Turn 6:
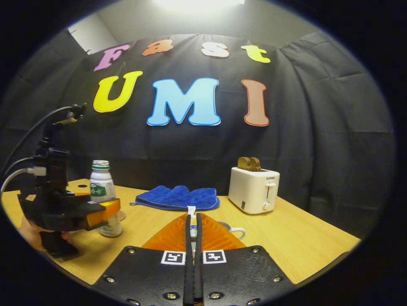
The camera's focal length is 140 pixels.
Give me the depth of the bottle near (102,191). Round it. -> 7 inches.
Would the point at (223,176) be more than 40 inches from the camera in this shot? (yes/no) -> No.
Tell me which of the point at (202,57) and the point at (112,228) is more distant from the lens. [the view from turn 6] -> The point at (202,57).
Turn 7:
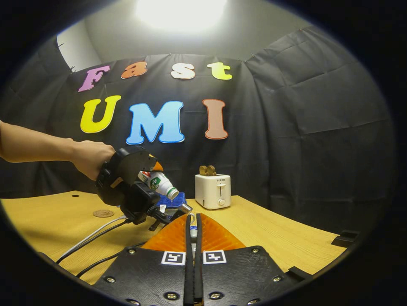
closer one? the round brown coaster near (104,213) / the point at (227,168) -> The round brown coaster near (104,213).
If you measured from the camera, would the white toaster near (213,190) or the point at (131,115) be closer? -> The white toaster near (213,190).
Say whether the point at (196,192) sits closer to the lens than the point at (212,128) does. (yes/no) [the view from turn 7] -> Yes.
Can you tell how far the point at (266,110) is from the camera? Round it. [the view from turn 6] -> 26 inches.
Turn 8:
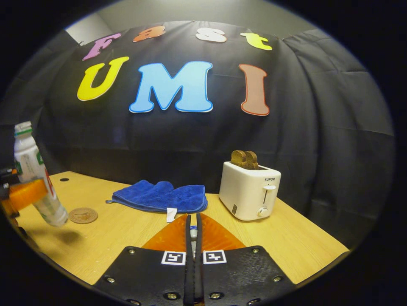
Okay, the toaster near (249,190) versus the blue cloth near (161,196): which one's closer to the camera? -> The toaster.
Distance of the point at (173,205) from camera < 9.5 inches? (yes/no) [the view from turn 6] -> No.
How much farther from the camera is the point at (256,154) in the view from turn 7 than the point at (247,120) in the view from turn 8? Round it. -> 8 inches.
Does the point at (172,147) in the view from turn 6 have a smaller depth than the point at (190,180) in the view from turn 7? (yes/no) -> Yes.
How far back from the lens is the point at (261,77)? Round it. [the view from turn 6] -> 26 inches.
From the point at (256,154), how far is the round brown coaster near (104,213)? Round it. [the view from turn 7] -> 33 inches.
